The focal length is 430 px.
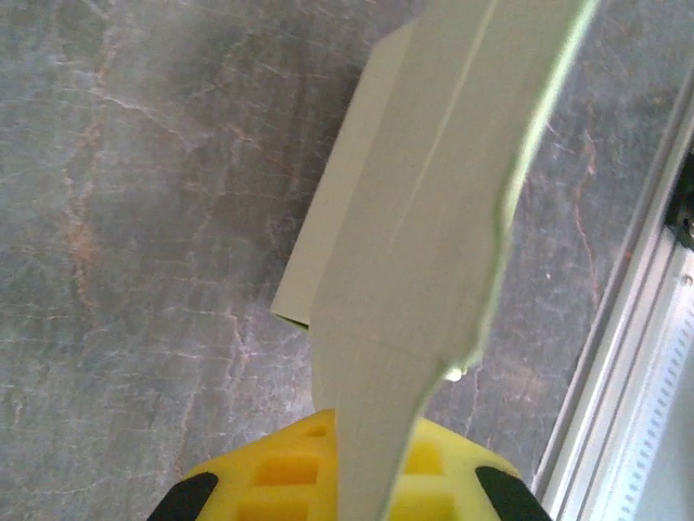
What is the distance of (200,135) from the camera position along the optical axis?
0.650ft

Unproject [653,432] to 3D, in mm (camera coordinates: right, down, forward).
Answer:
(310, 170, 421)

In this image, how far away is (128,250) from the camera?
0.19 meters

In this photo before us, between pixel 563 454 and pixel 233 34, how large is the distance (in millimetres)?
387

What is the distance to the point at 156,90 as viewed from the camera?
0.19 meters

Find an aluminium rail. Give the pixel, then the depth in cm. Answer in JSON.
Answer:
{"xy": [640, 327], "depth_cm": 39.7}

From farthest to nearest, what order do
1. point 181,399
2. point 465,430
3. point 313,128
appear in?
point 465,430, point 313,128, point 181,399

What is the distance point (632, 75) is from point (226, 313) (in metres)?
0.39

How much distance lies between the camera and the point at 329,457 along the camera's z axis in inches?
2.76

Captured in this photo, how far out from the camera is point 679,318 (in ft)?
1.41

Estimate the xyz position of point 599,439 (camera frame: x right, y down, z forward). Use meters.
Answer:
(0.227, 0.156, 0.373)

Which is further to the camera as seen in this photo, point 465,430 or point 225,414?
point 465,430

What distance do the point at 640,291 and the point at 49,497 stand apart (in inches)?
18.06

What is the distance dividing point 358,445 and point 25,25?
0.653 feet

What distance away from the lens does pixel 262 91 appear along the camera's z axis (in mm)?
211

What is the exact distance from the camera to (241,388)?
21.6 centimetres

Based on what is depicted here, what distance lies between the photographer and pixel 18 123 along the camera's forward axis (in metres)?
0.17

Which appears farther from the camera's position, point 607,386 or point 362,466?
point 607,386
